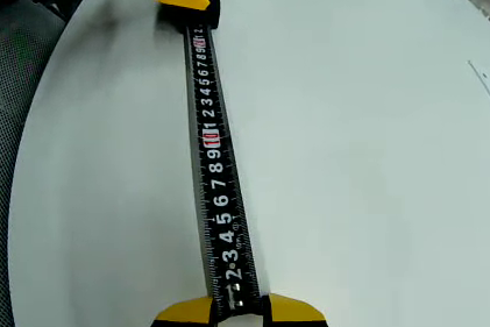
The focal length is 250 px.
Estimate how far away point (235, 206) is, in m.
0.126
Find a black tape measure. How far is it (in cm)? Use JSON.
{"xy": [226, 240], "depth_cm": 11.8}
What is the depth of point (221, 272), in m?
0.111
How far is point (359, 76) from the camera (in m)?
0.188
